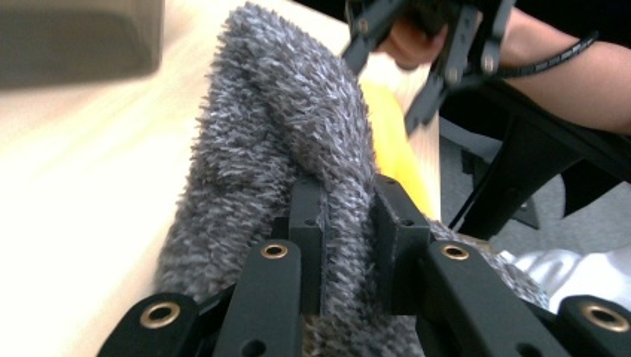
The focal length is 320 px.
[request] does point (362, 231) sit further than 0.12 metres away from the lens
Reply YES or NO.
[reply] NO.
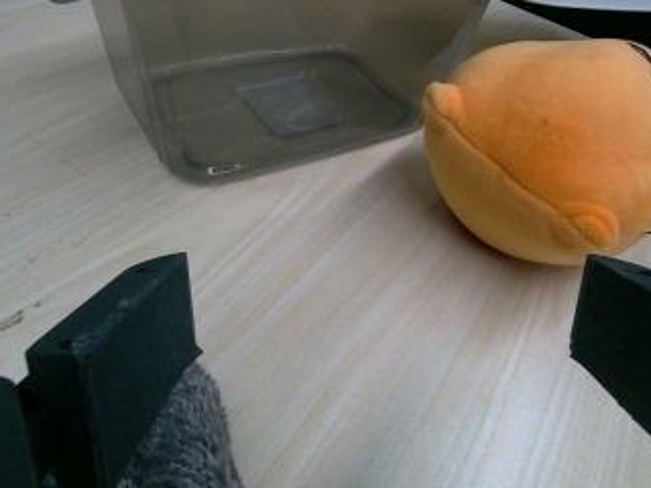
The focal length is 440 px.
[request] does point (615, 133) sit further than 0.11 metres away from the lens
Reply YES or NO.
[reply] YES.
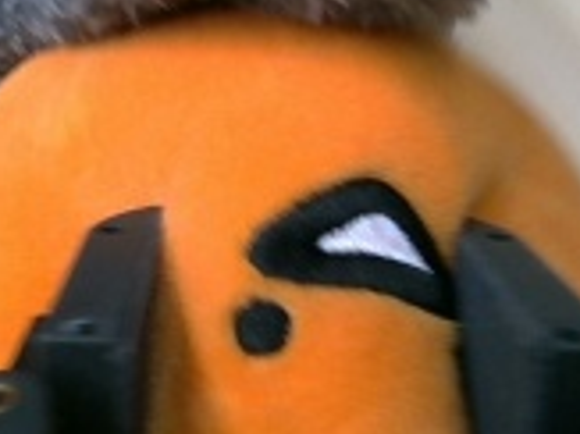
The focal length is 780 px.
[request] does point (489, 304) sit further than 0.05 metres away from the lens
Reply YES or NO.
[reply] YES.
